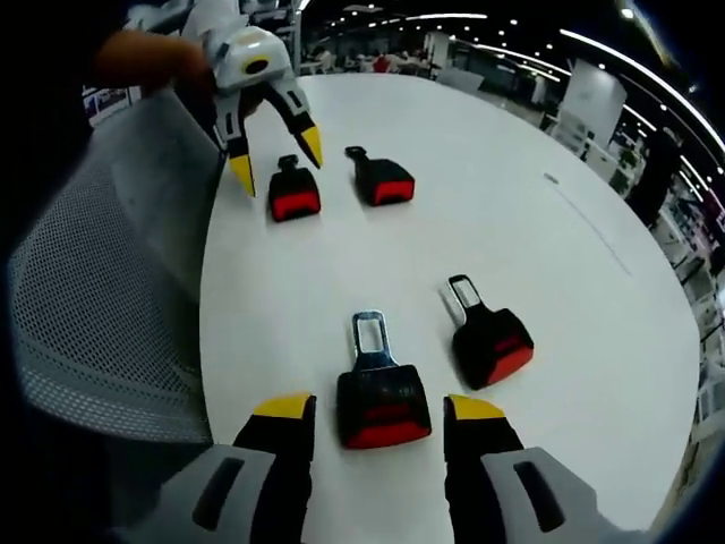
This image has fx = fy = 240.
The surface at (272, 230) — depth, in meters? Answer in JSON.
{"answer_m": 0.225}
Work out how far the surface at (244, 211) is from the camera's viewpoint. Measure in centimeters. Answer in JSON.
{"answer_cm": 24.2}
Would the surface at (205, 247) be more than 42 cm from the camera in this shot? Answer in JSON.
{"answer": false}
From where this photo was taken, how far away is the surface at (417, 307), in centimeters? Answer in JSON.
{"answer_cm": 18.6}
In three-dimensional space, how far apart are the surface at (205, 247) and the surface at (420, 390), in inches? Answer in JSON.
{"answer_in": 9.4}
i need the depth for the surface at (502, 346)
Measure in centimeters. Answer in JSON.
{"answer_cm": 13.7}
